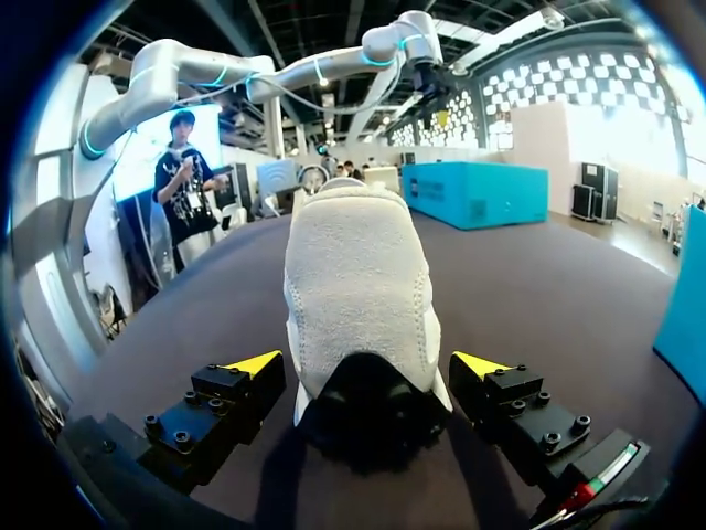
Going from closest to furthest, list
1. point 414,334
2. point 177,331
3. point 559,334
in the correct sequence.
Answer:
point 414,334 → point 559,334 → point 177,331

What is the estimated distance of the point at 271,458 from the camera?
92mm

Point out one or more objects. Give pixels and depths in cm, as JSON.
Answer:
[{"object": "sneaker", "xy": [355, 276], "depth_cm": 6.4}]

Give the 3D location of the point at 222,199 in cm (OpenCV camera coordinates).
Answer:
(-300.2, -148.6, 394.4)

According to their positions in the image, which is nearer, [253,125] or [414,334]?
[414,334]

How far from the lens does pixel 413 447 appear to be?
98 mm

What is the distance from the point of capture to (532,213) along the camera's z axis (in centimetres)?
46.1

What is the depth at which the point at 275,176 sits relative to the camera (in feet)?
9.206

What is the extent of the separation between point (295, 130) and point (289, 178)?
5287 millimetres

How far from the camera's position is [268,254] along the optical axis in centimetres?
43.6

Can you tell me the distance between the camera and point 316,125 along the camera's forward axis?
670.3 centimetres

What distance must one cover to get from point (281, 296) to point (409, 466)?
0.770 ft

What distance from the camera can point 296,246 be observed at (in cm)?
6.8

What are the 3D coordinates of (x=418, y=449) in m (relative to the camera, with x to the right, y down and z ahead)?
(0.027, 0.096, 0.096)

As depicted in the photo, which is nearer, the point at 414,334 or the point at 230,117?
the point at 414,334

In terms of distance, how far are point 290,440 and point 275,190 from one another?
127.19 inches

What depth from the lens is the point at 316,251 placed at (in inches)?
2.58

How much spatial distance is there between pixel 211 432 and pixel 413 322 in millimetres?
71
